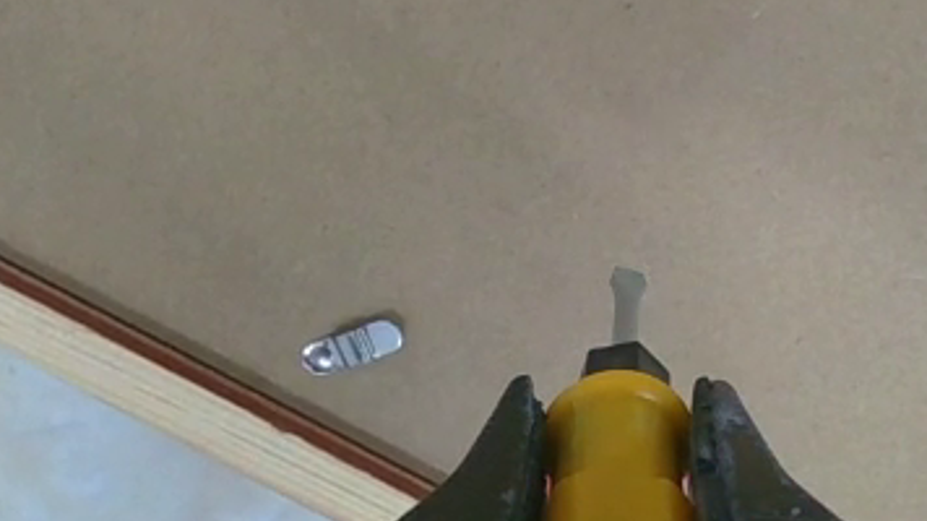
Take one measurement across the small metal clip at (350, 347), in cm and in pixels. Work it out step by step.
True span ≈ 2.4 cm
Endpoints: (303, 363), (402, 330)
Span in pixels = √((402 − 303)² + (363 − 330)²) = 104 px
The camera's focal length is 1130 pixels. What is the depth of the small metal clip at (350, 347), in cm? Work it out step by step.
Distance = focal length × true span / span in pixels = 1130 × 2.4 / 104 = 26.1 cm
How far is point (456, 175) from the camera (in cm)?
24.0
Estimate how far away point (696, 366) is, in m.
0.250
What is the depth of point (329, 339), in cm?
25.0
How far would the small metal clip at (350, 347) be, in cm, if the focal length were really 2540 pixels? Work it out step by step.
Distance = focal length × true span / span in pixels = 2540 × 2.4 / 104 = 58.6 cm
